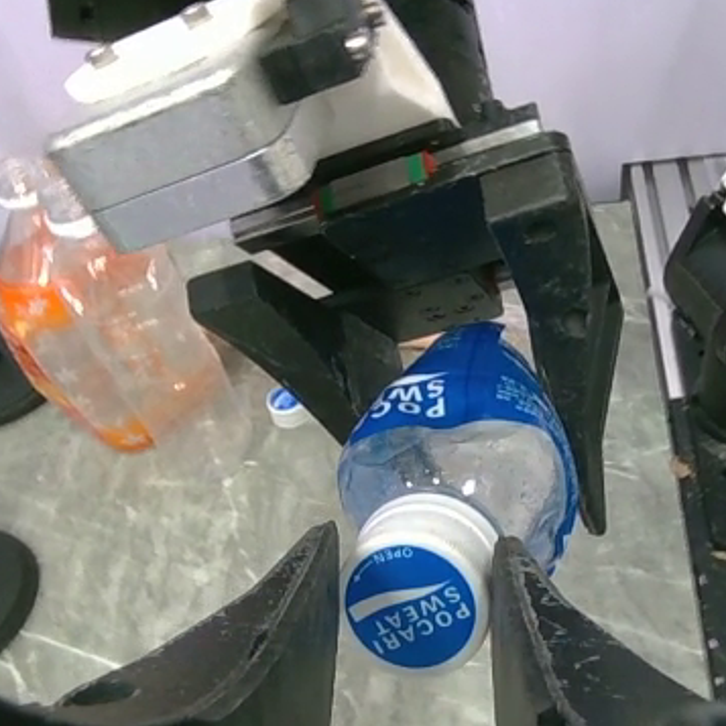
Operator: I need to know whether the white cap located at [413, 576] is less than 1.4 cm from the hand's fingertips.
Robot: No.
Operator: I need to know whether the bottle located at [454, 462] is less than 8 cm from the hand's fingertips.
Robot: Yes.
